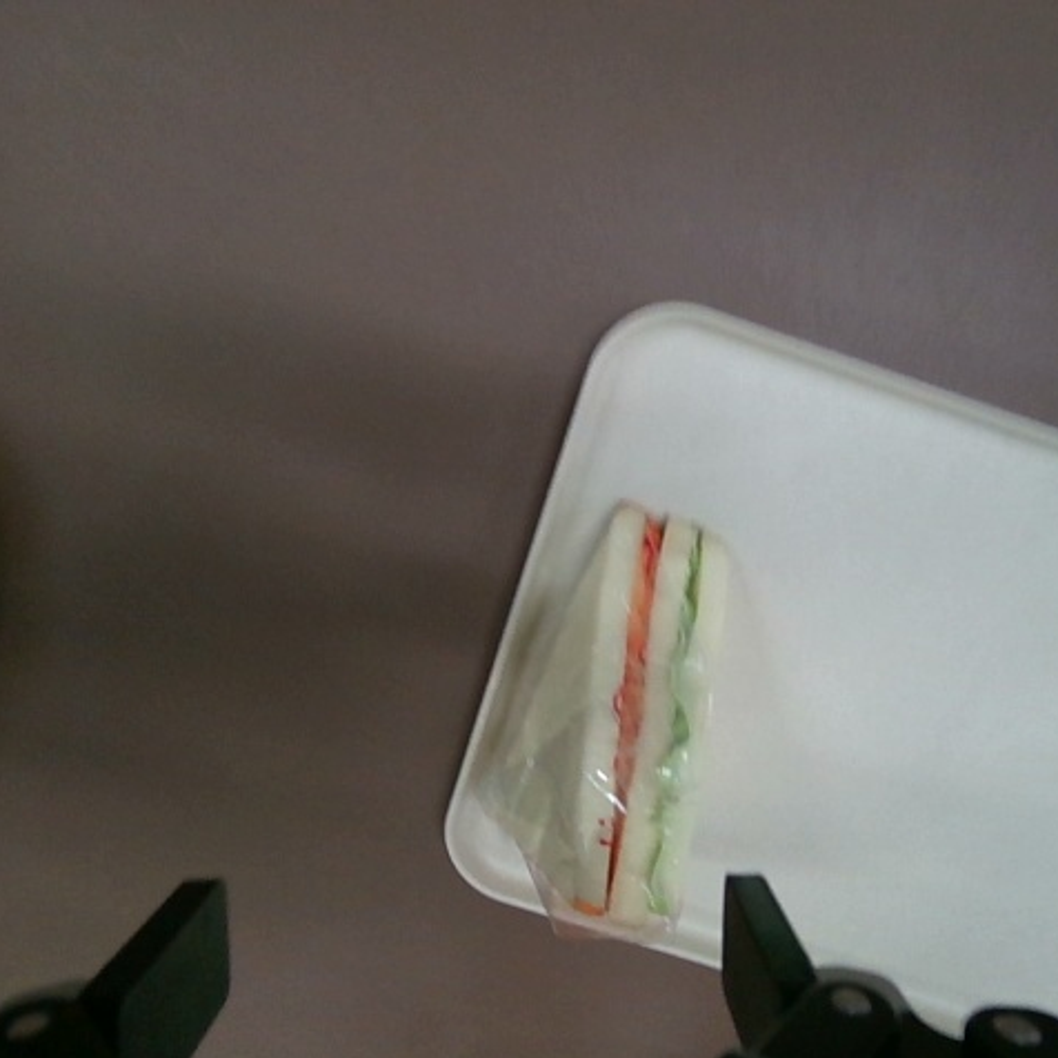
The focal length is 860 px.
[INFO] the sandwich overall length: 0.15 metres.
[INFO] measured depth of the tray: 0.36 metres.
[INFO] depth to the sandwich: 0.29 metres.
